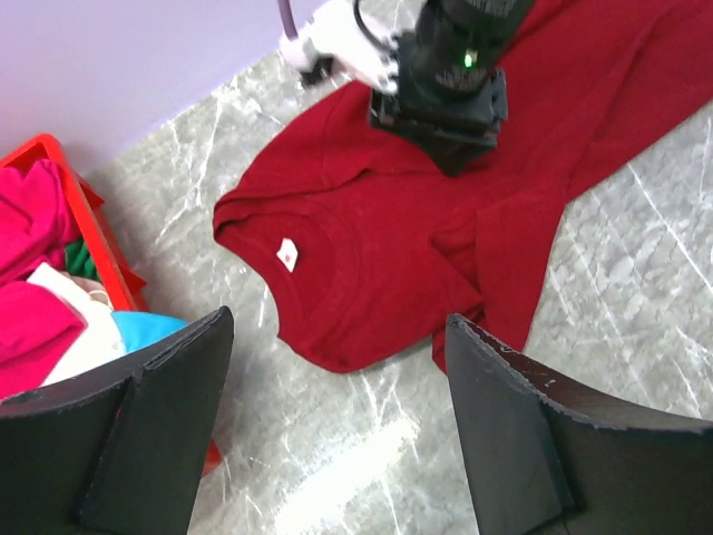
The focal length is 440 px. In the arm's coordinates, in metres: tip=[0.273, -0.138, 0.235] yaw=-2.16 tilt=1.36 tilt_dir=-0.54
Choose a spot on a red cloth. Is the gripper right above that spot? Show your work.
Red cloth: pixel (404, 245)
Going straight down, the gripper lands at: (411, 419)
Error right in the picture ≈ 0.002 m
Error up in the picture ≈ 0.154 m
Picture right, in the arm's axes = (cos(yaw), sin(yaw)) = (cos(-2.16), sin(-2.16)) = (-0.556, -0.831)
Picture up, in the arm's axes = (-sin(yaw), cos(yaw)) = (0.831, -0.556)
Move = error right × picture right + error up × picture up = 0.002 × (-0.556, -0.831) + 0.154 × (0.831, -0.556) = (0.127, -0.087) m
Goal = tip + move = (0.273, -0.138) + (0.127, -0.087) = (0.400, -0.225) m
Length of the move = √(0.127² + (-0.087)²) = 0.154 m
Lined up (within 0.02 m)? 0.154 ≥ 0.02, so no
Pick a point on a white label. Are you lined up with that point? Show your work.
White label: pixel (287, 253)
Going straight down, the gripper lands at: (411, 419)
Error right in the picture ≈ -0.114 m
Error up in the picture ≈ 0.158 m
Picture right, in the arm's axes = (cos(yaw), sin(yaw)) = (cos(-2.16), sin(-2.16)) = (-0.556, -0.831)
Picture up, in the arm's axes = (-sin(yaw), cos(yaw)) = (0.831, -0.556)
Move = error right × picture right + error up × picture up = -0.114 × (-0.556, -0.831) + 0.158 × (0.831, -0.556) = (0.195, 0.007) m
Goal = tip + move = (0.273, -0.138) + (0.195, 0.007) = (0.468, -0.131) m
Length of the move = √(0.195² + 0.007²) = 0.195 m
Lined up (within 0.02 m)? 0.195 ≥ 0.02, so no
